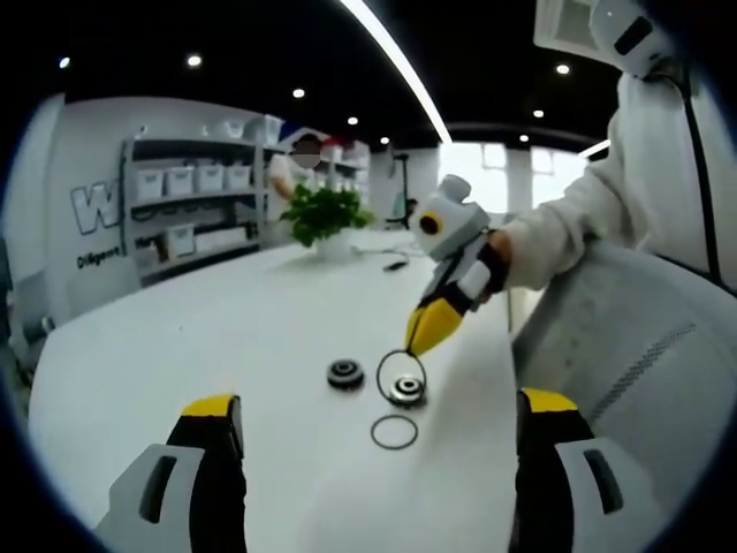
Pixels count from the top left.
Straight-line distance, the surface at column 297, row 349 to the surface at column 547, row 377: 36.5 cm.
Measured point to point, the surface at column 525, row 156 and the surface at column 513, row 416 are 571.0 cm apart.
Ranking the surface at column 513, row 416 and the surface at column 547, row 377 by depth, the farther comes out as the surface at column 547, row 377.
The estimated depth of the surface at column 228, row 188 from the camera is 193.0 cm.
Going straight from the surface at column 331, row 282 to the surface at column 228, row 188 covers 202.0 cm.
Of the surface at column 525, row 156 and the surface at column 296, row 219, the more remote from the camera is the surface at column 525, row 156.
